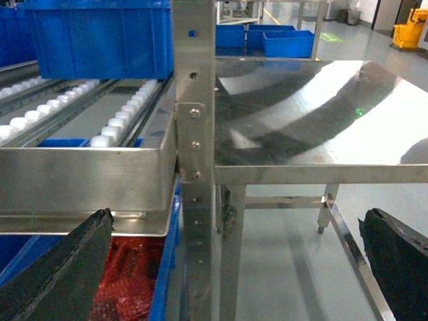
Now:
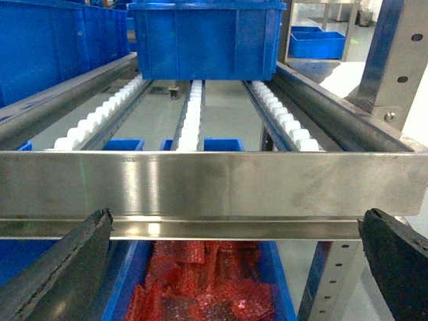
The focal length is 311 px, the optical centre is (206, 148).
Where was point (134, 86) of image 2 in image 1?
[26, 85]
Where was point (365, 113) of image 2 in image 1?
[171, 109]
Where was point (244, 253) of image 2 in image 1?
[154, 250]
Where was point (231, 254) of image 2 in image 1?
[139, 251]
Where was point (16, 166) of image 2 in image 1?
out of view
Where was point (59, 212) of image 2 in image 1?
out of view
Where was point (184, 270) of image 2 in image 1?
hidden
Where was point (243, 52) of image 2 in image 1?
[135, 50]
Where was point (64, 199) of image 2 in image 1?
out of view
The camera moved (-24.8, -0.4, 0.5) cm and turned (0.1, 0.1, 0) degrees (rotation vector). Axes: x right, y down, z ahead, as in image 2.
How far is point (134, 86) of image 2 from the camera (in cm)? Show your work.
Match in image 1: (26, 85)
Lens distortion: small
Corrected for the turn = (26, 85) rotated by (-0.1, -0.1, 0) degrees = (25, 86)
Shift in x = 25 - 134 = -109 px
Pixels from centre = 25 - 206 = -181 px
Depth = (focal length × move right - pixels from centre × move ahead) / shift = (311 × (-24.8) - (-181) × 0.5) / (-109) = (-7712.8 - (-90.5)) / (-109) = -7622.3 / (-109) = 69.9 cm
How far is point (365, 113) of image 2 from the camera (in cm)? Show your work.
Match in image 1: (171, 109)
Lens distortion: small
Corrected for the turn = (171, 109) rotated by (-0.1, -0.1, 0) degrees = (170, 110)
Shift in x = 170 - 365 = -195 px
Pixels from centre = 170 - 206 = -36 px
Depth = (focal length × move right - pixels from centre × move ahead) / shift = (311 × (-24.8) - (-36) × 0.5) / (-195) = (-7712.8 - (-18)) / (-195) = -7694.8 / (-195) = 39.5 cm
